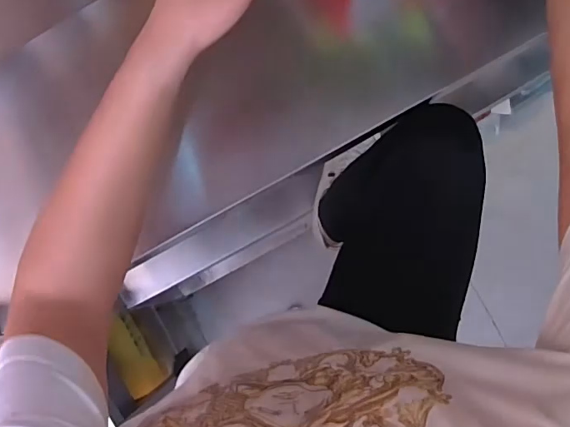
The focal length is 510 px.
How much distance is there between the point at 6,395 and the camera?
0.28m

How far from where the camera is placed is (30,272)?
1.176ft

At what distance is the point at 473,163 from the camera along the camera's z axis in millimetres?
530

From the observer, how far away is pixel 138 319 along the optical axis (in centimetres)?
141.4

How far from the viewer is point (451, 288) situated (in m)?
0.59

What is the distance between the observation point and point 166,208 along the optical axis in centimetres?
61.6
